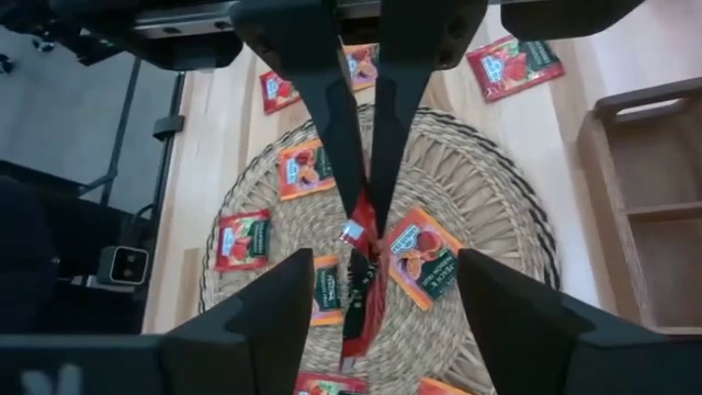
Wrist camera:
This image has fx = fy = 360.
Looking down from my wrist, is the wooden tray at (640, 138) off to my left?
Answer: No.
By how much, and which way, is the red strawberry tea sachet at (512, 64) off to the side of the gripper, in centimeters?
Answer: Right 15.1 cm.
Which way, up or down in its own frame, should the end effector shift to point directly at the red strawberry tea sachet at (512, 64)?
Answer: Up.
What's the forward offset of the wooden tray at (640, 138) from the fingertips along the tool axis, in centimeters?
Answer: 19.0 cm.
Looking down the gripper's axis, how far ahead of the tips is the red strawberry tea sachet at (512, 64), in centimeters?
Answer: 28.5 cm.
